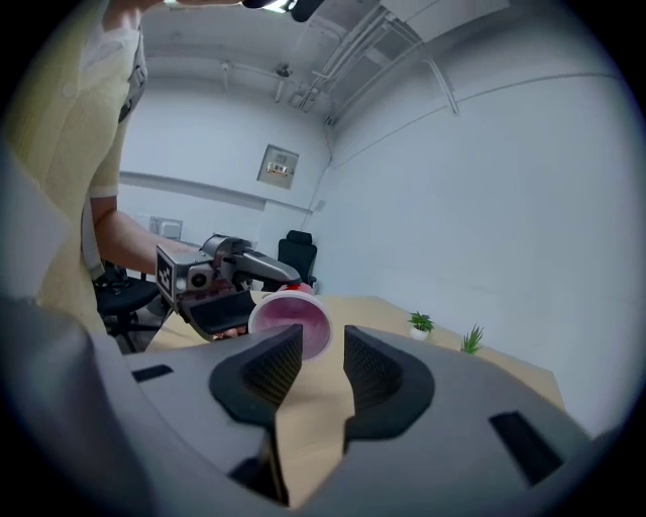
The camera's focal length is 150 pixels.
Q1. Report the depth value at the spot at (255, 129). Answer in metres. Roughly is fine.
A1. 1.6

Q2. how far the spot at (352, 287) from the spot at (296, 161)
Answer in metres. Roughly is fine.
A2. 1.8

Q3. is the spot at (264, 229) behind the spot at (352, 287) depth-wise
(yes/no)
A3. yes

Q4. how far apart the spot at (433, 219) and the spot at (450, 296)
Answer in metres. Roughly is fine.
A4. 0.4

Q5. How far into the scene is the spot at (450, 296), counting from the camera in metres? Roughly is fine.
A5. 0.6

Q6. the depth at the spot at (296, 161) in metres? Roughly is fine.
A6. 1.9

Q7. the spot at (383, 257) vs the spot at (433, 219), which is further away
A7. spot at (383, 257)

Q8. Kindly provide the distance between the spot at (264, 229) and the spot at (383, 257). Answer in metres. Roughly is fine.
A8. 1.5

